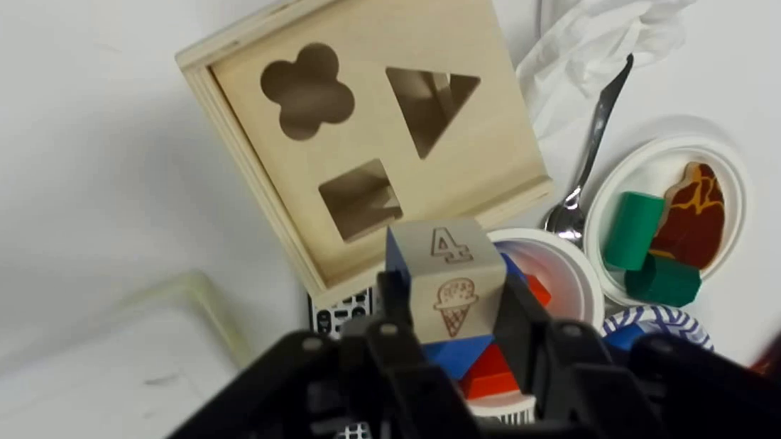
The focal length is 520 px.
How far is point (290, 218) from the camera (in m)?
0.273
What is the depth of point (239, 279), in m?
0.416
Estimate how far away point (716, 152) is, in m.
0.418
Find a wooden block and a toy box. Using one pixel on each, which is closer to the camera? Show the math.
Wooden block: pixel (454, 308), depth ≈ 15.8 cm
Toy box: pixel (369, 138), depth ≈ 26.5 cm
Compare the depths: 15.8 < 26.5
Closer to the camera: wooden block
